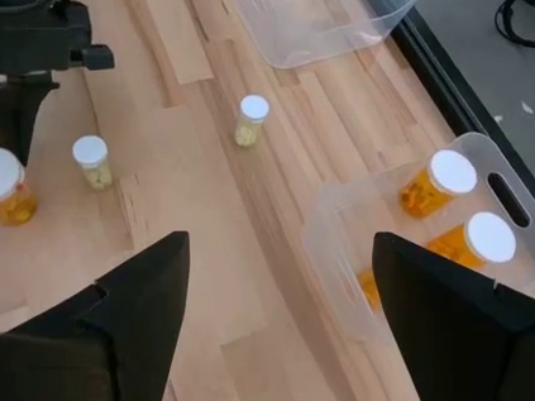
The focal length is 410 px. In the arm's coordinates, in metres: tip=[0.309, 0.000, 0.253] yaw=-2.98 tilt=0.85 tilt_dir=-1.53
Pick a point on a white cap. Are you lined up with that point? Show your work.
White cap: pixel (487, 232)
Where the gripper would land if lowered straight down: (218, 347)
Error right in the picture: about 0.226 m
Error up in the picture: about 0.090 m
Picture right, in the arm's axes = (cos(yaw), sin(yaw)) = (cos(-2.98), sin(-2.98)) = (-0.987, -0.161)
Picture up, in the arm's axes = (-sin(yaw), cos(yaw)) = (0.161, -0.987)
Move = error right * picture right + error up * picture up = 0.226 * (-0.987, -0.161) + 0.090 * (0.161, -0.987) = (-0.209, -0.125) m
Goal = tip + move = (0.309, 0.000) + (-0.209, -0.125) = (0.100, -0.125) m
Length of the move = sqrt((-0.209)^2 + (-0.125)^2) = 0.244 m
Lined up (within 0.02 m)? 0.244 >= 0.02, so no
